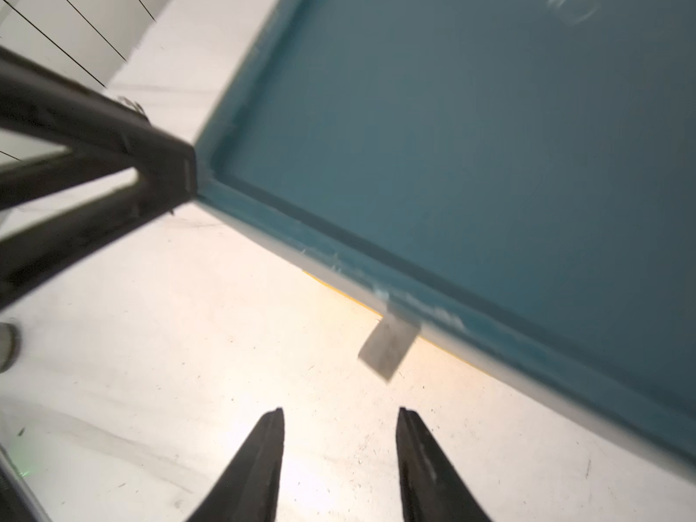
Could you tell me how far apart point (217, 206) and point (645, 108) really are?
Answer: 130 millimeters
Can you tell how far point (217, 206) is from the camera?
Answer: 93 millimeters
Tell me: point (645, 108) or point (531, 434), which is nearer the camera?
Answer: Point (645, 108)
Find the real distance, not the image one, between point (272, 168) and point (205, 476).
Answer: 325 millimeters
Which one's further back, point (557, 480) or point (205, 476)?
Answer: Point (205, 476)
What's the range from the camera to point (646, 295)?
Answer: 76 millimeters
